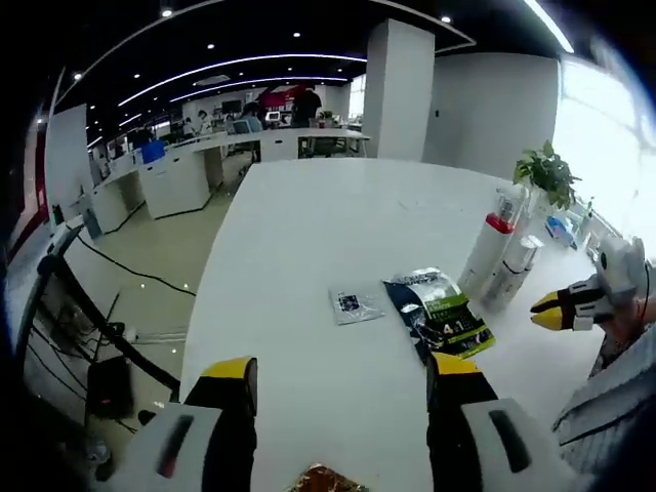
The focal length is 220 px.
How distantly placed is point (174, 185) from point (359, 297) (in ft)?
8.53

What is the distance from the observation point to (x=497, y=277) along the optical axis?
0.23 meters

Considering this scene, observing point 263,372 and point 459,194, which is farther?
point 459,194

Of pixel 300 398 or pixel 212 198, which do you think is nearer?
pixel 300 398

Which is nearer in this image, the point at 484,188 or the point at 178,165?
the point at 484,188

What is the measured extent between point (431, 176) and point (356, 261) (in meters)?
0.68

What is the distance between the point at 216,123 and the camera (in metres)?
3.52

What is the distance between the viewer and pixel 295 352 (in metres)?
0.21

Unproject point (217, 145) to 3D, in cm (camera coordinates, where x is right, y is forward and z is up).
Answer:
(-125.7, 179.3, 120.2)

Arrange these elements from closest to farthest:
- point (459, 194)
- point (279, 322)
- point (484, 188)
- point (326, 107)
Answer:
point (279, 322) < point (459, 194) < point (484, 188) < point (326, 107)

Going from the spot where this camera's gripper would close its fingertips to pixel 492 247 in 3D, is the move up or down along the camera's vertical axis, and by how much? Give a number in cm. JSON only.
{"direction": "up", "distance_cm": 6.6}

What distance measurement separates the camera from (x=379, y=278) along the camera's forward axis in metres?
0.31

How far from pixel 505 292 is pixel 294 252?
0.33 m

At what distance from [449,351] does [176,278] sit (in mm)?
1684

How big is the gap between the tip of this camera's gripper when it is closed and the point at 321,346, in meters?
0.11

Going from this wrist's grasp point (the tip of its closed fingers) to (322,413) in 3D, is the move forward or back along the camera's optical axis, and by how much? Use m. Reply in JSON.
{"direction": "forward", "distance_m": 0.036}

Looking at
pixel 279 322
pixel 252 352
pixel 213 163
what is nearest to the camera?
pixel 252 352

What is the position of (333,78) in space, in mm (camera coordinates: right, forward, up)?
(-97, 4172, 4700)

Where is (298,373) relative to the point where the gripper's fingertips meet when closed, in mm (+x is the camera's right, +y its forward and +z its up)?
(-36, 69, -64)

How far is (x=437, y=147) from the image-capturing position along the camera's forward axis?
9.065 ft

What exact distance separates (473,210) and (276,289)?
0.59m

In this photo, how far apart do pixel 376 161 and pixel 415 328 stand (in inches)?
34.49

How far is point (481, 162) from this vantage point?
206.5 cm

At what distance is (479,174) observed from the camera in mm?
1046

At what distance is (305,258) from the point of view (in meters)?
0.34

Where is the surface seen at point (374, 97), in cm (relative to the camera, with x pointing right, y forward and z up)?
(47.0, 214.9, 203.7)

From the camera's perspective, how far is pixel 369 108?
2342 mm
